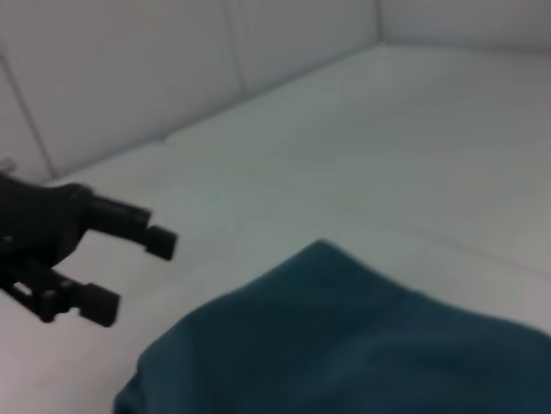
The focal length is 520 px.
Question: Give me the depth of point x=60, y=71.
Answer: about 781mm

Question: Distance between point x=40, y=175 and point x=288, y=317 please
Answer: about 548mm

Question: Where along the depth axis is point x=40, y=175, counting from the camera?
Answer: about 807mm

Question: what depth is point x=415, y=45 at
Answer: about 1072mm

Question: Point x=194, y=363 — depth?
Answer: about 407mm

